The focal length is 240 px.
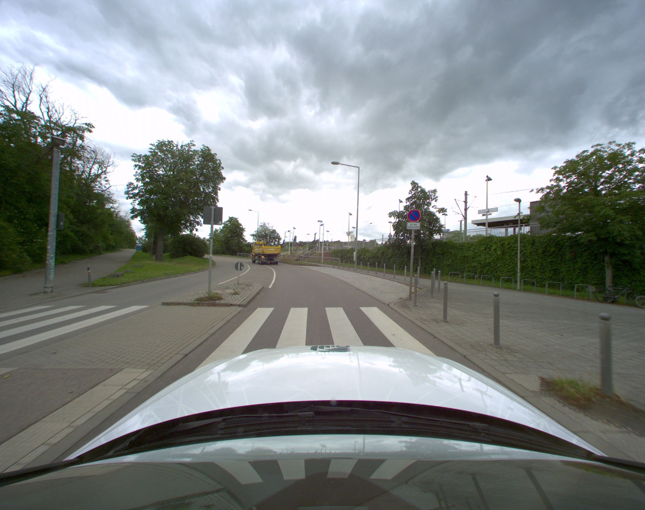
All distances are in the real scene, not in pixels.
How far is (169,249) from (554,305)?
160 feet

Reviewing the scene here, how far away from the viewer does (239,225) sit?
230ft

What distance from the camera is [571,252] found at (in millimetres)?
16506

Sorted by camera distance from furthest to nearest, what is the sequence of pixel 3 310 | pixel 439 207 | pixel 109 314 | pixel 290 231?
pixel 290 231 > pixel 439 207 > pixel 3 310 > pixel 109 314

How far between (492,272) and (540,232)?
438 centimetres

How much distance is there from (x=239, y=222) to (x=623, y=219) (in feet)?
236

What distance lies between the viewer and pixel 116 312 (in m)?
6.53

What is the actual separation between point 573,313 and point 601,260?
1228cm

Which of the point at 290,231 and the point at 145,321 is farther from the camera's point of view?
the point at 290,231

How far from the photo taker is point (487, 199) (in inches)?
856

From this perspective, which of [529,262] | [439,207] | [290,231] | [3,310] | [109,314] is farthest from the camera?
[290,231]

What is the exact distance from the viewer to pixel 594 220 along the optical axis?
13136mm

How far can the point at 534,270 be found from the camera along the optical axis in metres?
17.9

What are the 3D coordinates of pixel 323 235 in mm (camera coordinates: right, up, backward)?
(-604, 2747, -36987)

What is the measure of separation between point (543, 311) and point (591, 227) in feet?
34.9

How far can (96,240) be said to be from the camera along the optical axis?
33.8 metres

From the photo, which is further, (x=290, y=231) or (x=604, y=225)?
(x=290, y=231)

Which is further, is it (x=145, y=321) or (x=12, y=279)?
(x=12, y=279)

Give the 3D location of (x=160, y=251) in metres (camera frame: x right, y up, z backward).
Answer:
(-18.63, 0.22, -27.03)

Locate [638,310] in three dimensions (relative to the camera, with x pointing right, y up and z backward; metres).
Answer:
(12.79, -2.29, -9.91)

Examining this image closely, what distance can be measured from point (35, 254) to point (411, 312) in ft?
82.9

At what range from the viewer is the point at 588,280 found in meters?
15.7

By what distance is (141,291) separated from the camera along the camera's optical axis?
999 cm
